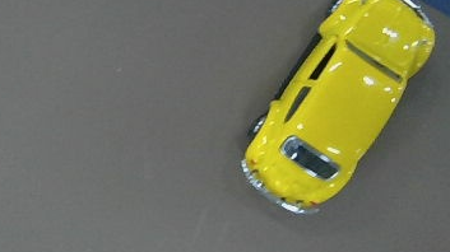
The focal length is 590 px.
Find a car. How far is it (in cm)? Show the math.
Position in the image: (335, 102)
Opposite edges: (294, 69), (382, 127)
Size in pixels = sqrt((382 - 294)**2 + (127 - 69)**2) = 105 px
Physical size ~ 4.5 cm
Distance = focal length * physical size / size in pixels = 590 * 4.5 / 105 = 25.3 cm
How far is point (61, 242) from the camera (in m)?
0.268
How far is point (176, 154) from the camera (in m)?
0.274
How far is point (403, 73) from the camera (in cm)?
26.0
